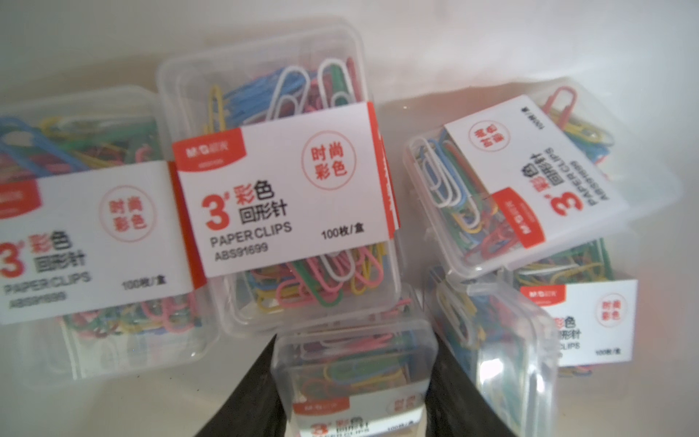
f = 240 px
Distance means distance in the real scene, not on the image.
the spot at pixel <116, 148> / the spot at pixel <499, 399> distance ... 12 centimeters
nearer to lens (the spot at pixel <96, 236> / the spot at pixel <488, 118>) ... the spot at pixel <96, 236>
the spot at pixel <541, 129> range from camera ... 8 centimeters
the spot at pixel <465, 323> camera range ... 8 centimeters
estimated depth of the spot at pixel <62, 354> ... 7 centimeters
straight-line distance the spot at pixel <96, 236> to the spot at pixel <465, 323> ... 10 centimeters
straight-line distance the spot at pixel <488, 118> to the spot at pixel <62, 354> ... 15 centimeters
